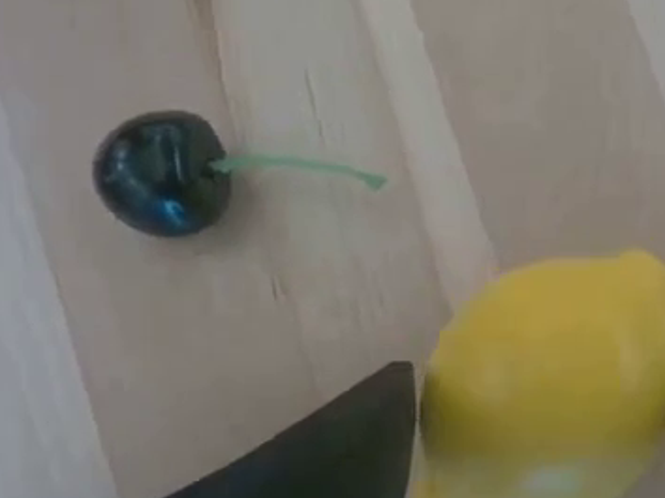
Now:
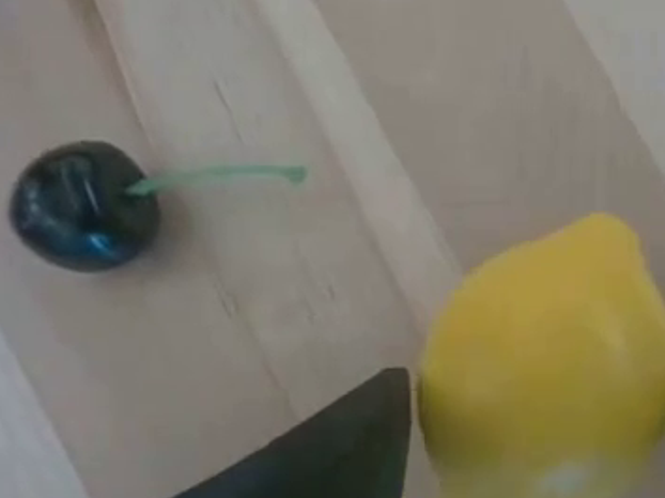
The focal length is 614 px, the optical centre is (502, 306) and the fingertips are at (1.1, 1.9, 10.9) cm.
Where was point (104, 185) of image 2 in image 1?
[190, 157]
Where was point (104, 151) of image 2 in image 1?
[196, 124]
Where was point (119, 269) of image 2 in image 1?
[183, 238]
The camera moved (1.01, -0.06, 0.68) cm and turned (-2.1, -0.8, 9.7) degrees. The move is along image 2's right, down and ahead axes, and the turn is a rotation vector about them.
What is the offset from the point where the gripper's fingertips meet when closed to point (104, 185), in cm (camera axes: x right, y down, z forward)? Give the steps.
Match in image 1: (190, 157)
Lens distortion: small
Corrected for the turn = (190, 157) rotated by (2.1, 0.8, -9.7) degrees = (176, 189)
Disparity in x = 176 - 104 = 72 px
Pixels from centre = 176 - 502 = -326 px
Depth = (focal length · move right - pixels from centre · move ahead) / disparity = (614 · 1.01 - (-326) · 0.68) / 72 = (620.14 - (-221.68)) / 72 = 841.82 / 72 = 11.7 cm
Right of the camera = (x - centre x) · depth / focal length = (104 - 502) · 11.7 / 614 = -7.6 cm
Down from the camera = (y - centre y) · depth / focal length = (185 - 306) · 11.7 / 614 = -2.3 cm
From the fingertips = (right, down, depth) - fingertips = (-7.6, -2.3, 11.7) - (1.1, 1.9, 10.9) = (-8.7, -4.2, 0.8) cm
Between the fingers? no
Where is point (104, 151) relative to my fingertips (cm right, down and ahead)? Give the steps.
Match in image 1: (196, 124)
Lens distortion: small
Corrected for the turn = (196, 124) rotated by (2.1, 0.8, -9.7) degrees = (175, 155)
Disparity in x = 175 - 104 = 71 px
Pixels from centre = 175 - 502 = -327 px
Depth = (focal length · move right - pixels from centre · move ahead) / disparity = (614 · 1.01 - (-327) · 0.68) / 71 = (620.14 - (-222.36)) / 71 = 842.5 / 71 = 11.9 cm
Right of the camera = (x - centre x) · depth / focal length = (104 - 502) · 11.9 / 614 = -7.7 cm
Down from the camera = (y - centre y) · depth / focal length = (151 - 306) · 11.9 / 614 = -3.0 cm
From the fingertips = (right, down, depth) - fingertips = (-7.7, -3.0, 11.9) - (1.1, 1.9, 10.9) = (-8.8, -4.9, 1.0) cm
Between the fingers? no
